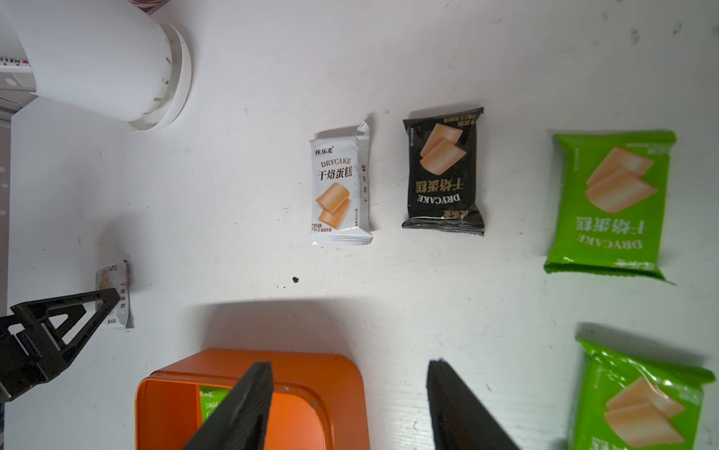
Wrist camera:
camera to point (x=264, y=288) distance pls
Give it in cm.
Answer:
Somewhere near 25.4 centimetres.
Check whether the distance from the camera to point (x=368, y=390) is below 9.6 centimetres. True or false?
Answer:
false
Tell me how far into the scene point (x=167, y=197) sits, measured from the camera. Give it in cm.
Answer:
Somewhere near 30.8 centimetres.
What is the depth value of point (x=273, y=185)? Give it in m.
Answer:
0.256 metres, roughly.
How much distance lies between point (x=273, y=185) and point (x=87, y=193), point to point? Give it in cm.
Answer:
Approximately 32.0 centimetres.
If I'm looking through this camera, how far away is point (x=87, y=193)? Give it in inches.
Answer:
About 14.4 inches.
